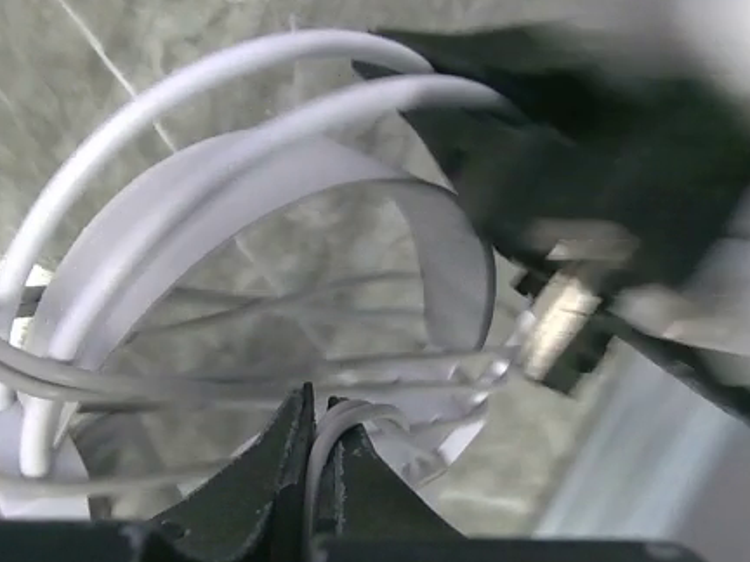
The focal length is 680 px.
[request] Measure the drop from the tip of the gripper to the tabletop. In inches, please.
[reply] 7.8 inches
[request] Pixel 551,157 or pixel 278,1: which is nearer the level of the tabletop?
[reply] pixel 278,1
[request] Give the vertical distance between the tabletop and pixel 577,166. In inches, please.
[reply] 9.3 inches
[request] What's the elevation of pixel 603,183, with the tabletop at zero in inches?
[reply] 9.5 inches
